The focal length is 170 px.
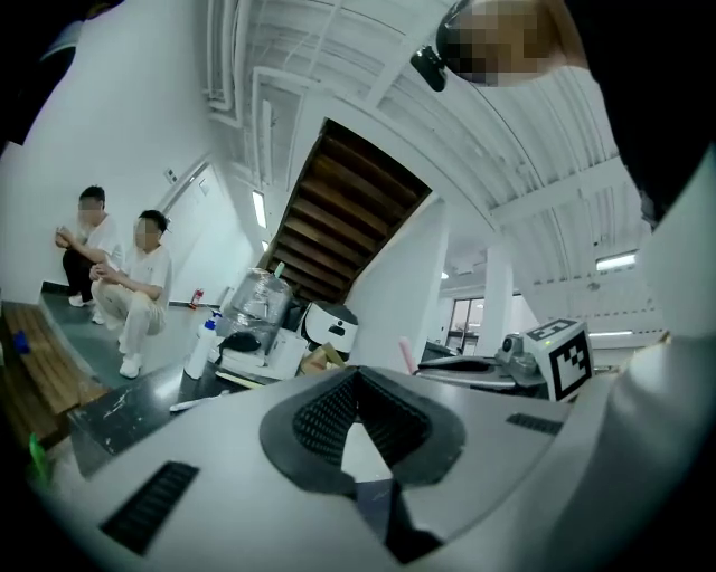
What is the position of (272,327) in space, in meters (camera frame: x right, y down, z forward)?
(-0.773, 0.405, 1.428)

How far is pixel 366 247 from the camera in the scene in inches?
83.43

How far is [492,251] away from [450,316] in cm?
604.9

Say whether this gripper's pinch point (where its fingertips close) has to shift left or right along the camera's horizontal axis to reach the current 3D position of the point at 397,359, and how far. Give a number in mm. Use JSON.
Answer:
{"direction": "right", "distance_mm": 292}

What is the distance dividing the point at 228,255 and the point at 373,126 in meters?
4.009

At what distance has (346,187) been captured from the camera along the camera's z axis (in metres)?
1.709

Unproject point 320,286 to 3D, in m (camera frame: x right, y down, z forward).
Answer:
(-0.592, 0.045, 2.699)

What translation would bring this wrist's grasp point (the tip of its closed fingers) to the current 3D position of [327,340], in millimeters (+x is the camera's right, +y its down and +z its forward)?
(-286, 473, 1407)

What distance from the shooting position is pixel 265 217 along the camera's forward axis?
3.045 meters

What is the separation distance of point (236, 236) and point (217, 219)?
1.087 metres

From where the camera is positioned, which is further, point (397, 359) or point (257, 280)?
point (257, 280)

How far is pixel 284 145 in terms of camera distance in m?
1.670

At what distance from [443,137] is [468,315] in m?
7.452

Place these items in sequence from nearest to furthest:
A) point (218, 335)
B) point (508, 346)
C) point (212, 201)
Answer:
1. point (508, 346)
2. point (218, 335)
3. point (212, 201)

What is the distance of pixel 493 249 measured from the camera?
171.3cm

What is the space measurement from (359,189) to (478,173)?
1.239 m

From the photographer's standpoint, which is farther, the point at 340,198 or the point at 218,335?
the point at 340,198

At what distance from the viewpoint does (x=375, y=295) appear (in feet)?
6.597

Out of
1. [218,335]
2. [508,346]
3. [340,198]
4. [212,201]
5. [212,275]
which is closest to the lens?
[508,346]

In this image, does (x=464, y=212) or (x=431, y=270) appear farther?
(x=464, y=212)

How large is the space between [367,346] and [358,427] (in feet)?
3.643

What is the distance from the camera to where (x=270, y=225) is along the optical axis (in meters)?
3.774

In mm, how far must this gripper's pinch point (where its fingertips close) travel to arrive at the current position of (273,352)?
1350

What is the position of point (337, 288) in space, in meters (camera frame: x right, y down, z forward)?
(-0.320, 0.081, 2.713)

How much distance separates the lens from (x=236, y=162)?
186.3 centimetres

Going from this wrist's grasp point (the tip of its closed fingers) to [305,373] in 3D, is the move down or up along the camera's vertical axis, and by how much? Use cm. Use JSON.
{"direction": "down", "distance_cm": 58.8}

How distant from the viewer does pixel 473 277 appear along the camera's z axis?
658.3 centimetres
